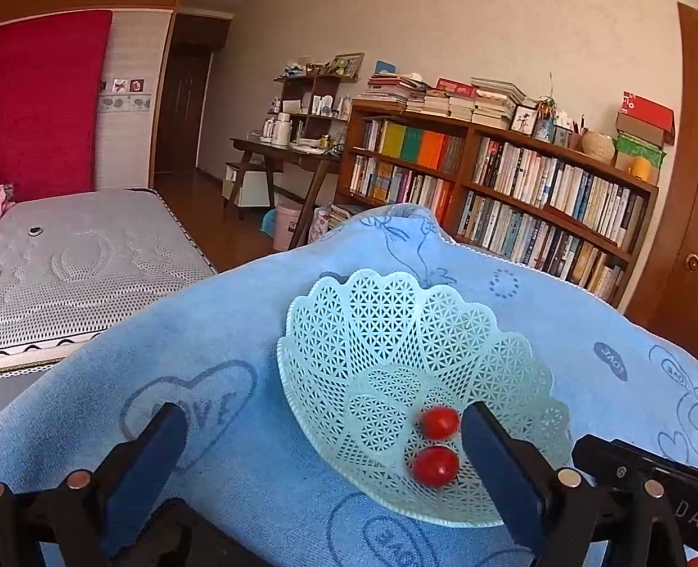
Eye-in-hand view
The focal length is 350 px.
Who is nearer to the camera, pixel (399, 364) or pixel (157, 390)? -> pixel (157, 390)
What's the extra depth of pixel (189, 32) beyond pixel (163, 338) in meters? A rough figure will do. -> 3.4 meters
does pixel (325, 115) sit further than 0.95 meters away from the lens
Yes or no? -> yes
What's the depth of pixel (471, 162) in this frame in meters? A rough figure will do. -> 1.4 meters
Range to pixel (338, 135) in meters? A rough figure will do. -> 2.3 meters
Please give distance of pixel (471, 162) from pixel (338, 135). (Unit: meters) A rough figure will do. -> 1.2 meters
